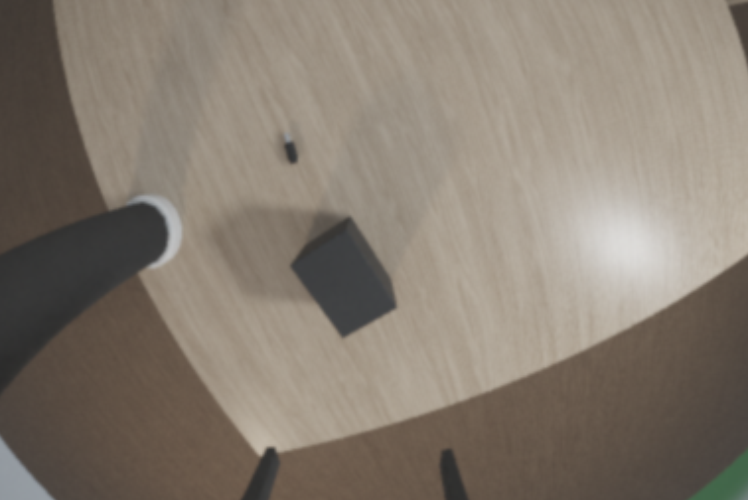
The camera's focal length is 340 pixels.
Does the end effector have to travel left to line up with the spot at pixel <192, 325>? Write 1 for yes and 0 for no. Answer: 1
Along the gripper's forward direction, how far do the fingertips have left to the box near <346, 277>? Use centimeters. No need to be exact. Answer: The box near <346, 277>: 18 cm.
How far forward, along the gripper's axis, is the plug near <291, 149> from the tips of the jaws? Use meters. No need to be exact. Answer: Around 0.25 m forward.
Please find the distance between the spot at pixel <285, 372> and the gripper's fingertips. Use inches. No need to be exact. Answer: I'd put it at 13 in.
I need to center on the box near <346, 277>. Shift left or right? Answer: Going by the photo, left.
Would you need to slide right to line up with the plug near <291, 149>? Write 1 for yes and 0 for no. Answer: 0
